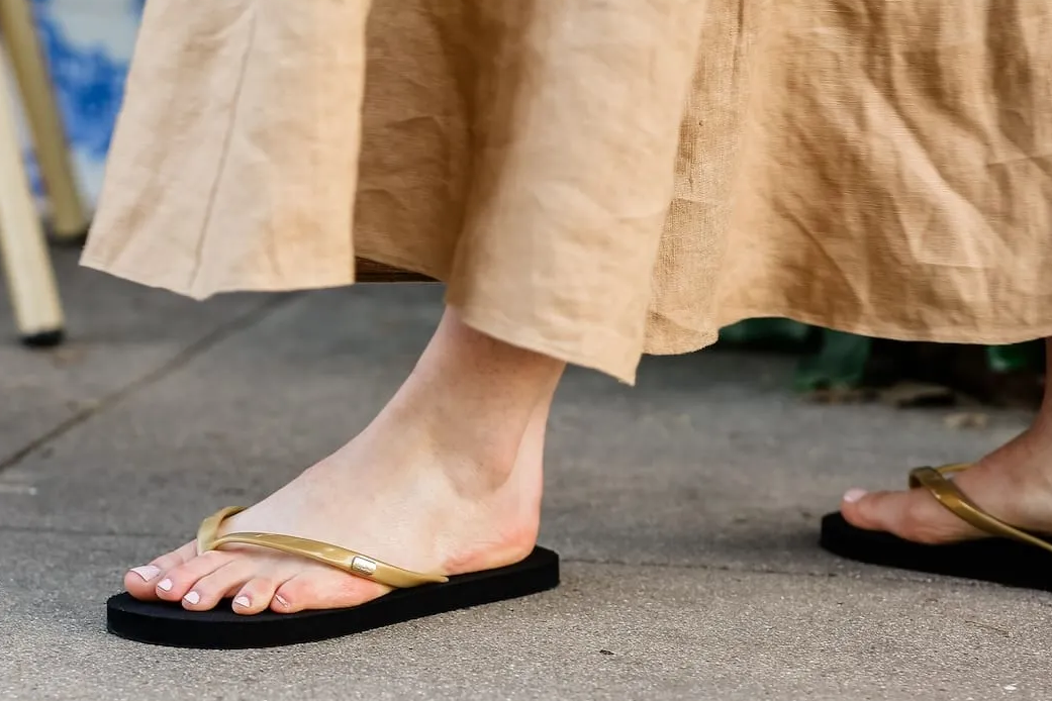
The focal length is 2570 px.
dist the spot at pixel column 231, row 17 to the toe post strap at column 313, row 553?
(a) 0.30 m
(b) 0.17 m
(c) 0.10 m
(a)
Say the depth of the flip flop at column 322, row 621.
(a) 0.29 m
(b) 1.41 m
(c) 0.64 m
(b)
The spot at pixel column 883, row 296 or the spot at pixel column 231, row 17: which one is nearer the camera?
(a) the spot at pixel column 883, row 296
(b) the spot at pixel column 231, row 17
(b)
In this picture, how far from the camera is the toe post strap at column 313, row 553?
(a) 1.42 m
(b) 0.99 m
(a)
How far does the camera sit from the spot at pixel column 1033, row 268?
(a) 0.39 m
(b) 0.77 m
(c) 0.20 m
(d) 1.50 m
(d)
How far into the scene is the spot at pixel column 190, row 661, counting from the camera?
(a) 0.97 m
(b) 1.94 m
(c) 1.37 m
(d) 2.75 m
(c)
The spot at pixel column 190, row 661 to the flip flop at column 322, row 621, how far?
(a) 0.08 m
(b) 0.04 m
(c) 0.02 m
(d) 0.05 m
(a)
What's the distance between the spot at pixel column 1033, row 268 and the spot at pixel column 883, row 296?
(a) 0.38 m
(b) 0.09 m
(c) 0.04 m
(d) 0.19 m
(b)
